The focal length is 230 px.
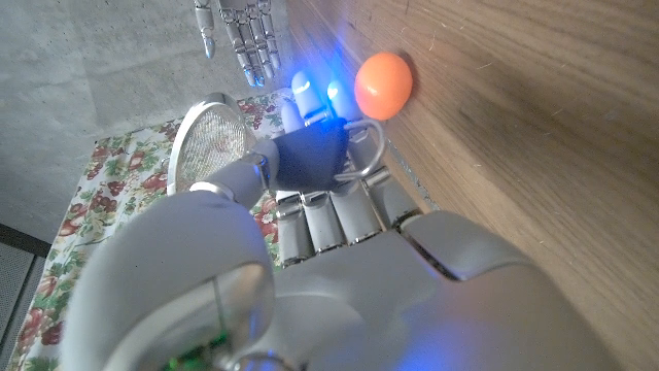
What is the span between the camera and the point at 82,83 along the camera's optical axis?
0.824 meters

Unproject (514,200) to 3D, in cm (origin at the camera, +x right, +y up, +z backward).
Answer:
(17.7, -0.8, -21.5)

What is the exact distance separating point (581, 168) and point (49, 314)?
3.013 ft

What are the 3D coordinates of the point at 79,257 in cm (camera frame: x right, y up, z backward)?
(-64.8, -16.1, -61.1)

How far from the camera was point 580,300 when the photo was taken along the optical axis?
18.5 centimetres

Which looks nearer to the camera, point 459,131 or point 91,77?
point 459,131

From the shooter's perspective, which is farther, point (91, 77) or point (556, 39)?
point (91, 77)

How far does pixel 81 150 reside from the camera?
0.960 meters

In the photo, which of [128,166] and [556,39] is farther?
[128,166]

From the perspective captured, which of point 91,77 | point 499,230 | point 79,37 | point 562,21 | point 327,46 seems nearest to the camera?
point 562,21

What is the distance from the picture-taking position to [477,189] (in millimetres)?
253

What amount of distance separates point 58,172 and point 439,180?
1.454 m

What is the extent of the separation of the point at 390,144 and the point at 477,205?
0.597ft

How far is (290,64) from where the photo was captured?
3.391 feet

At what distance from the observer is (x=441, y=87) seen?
0.850ft

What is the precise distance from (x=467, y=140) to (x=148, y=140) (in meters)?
1.083

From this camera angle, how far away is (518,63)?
179mm

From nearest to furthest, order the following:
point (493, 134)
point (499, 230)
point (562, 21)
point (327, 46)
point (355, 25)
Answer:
point (562, 21)
point (493, 134)
point (499, 230)
point (355, 25)
point (327, 46)

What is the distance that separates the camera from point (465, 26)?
0.692 feet

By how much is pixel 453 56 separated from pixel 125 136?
118.2 centimetres

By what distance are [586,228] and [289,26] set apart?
1.021 meters

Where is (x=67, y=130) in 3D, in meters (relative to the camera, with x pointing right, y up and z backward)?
(-0.997, 0.215, -0.896)

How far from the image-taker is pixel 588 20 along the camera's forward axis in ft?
0.450
